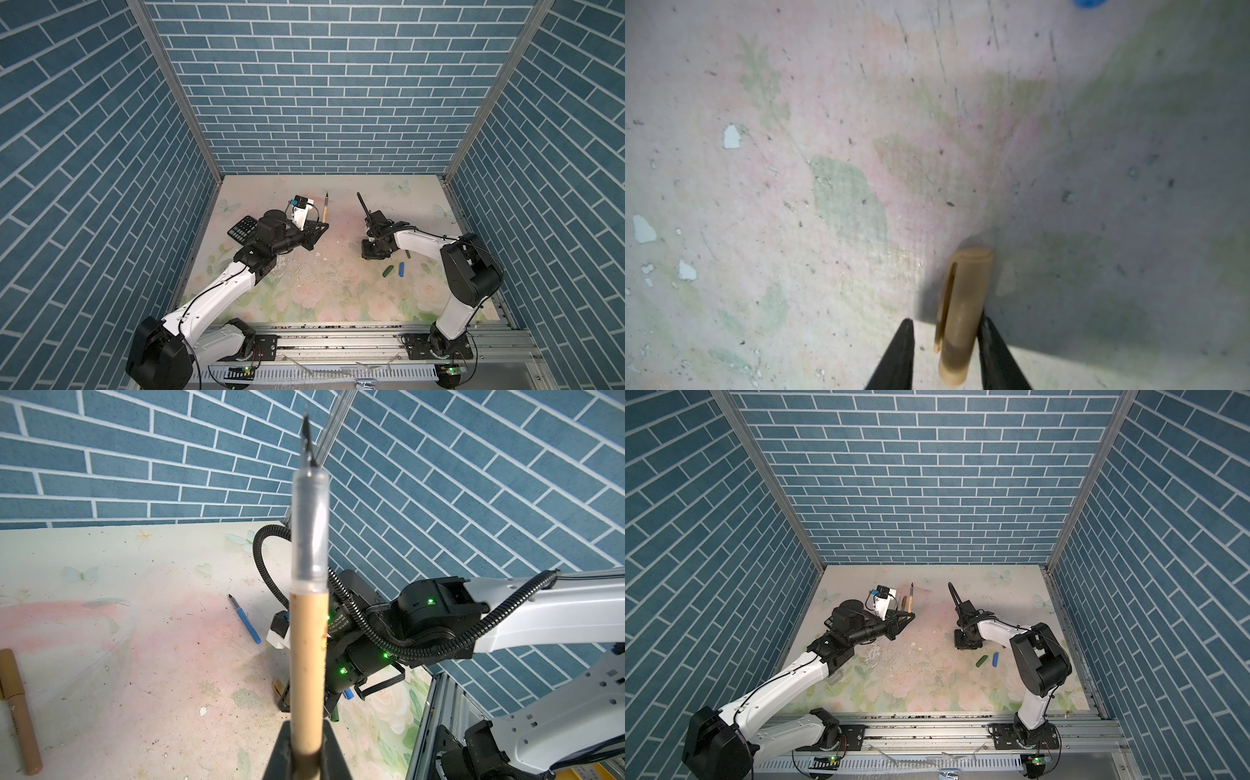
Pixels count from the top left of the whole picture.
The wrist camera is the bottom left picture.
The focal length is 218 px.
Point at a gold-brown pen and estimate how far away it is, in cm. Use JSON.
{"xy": [309, 633], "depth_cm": 6.4}
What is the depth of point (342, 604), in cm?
21.5
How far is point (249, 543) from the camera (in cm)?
62.7
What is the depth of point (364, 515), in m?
0.699
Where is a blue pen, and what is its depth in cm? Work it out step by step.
Location: (245, 619)
Endpoints: (229, 594), (260, 643)
Apparent span = √((260 - 229)² + (643 - 594)²) = 58 px
True span ≈ 12.1 cm
Depth = focal length × true span / apparent span = 218 × 12.1 / 58 = 45.5 cm
